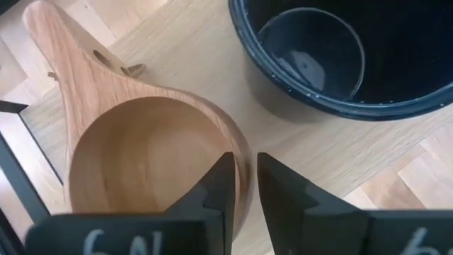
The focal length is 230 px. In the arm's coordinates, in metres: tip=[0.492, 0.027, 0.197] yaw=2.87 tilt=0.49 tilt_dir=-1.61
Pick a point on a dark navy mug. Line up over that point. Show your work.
Dark navy mug: at (340, 57)
Spot straight below the gripper: (250, 160)
Gap right in the image ≈ 0.069 m
Gap up in the image ≈ 0.077 m
Image right, in the arm's axes = (cos(yaw), sin(yaw)) = (cos(2.87), sin(2.87)) = (-0.963, 0.268)
Image up, in the arm's axes = (-sin(yaw), cos(yaw)) = (-0.268, -0.963)
Move = gap right × image right + gap up × image up = 0.069 × (-0.963, 0.268) + 0.077 × (-0.268, -0.963) = (-0.087, -0.056) m
Target = tip + move = (0.492, 0.027) + (-0.087, -0.056) = (0.405, -0.029) m
Distance to move = √((-0.087)² + (-0.056)²) = 0.103 m
Lined up to begin with (within 0.02 m)? 0.103 ≥ 0.02, so no
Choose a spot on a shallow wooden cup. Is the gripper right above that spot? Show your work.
Shallow wooden cup: at (141, 163)
Spot straight below the gripper: (250, 160)
Gap right in the image ≈ -0.064 m
Gap up in the image ≈ 0.000 m
Image right, in the arm's axes = (cos(yaw), sin(yaw)) = (cos(2.87), sin(2.87)) = (-0.963, 0.268)
Image up, in the arm's axes = (-sin(yaw), cos(yaw)) = (-0.268, -0.963)
Move = gap right × image right + gap up × image up = -0.064 × (-0.963, 0.268) + 0.000 × (-0.268, -0.963) = (0.062, -0.017) m
Target = tip + move = (0.492, 0.027) + (0.062, -0.017) = (0.554, 0.010) m
Distance to move = √(0.062² + (-0.017)²) = 0.064 m
Lined up (within 0.02 m)? 0.064 ≥ 0.02, so no
